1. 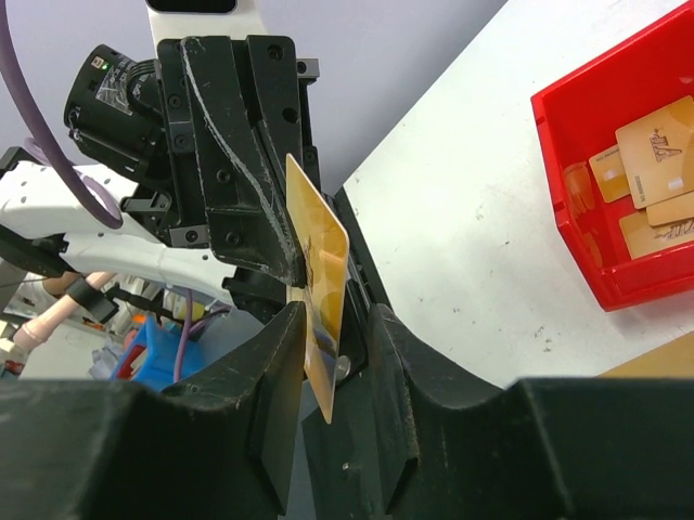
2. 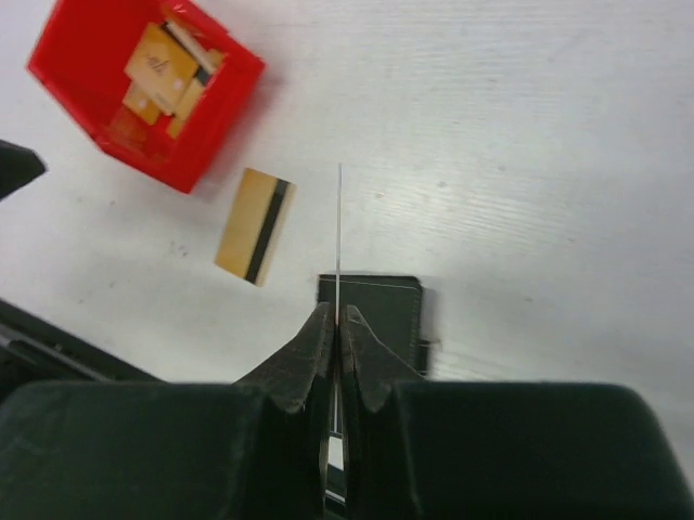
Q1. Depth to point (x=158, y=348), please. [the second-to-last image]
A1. I'd estimate 73.6 centimeters.

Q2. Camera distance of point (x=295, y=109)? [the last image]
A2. Somewhere near 33.0 centimeters.

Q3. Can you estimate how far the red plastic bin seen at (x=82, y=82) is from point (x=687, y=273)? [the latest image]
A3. Somewhere around 47.7 centimeters.

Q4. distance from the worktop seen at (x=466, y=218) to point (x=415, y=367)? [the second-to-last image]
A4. About 39.7 centimeters.

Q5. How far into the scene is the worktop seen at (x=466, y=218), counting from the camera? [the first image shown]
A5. Roughly 46.1 centimeters.

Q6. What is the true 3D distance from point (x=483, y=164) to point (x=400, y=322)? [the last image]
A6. I get 11.0 centimeters.

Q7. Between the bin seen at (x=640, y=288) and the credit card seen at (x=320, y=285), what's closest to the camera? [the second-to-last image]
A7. The nearer one is the credit card.

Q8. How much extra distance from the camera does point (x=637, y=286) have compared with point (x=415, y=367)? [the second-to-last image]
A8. 17.8 centimeters farther.

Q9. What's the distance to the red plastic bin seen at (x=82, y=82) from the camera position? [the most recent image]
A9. Close to 38.3 centimeters.

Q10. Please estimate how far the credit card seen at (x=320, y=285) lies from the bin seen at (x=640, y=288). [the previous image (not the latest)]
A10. I'd say 23.0 centimeters.

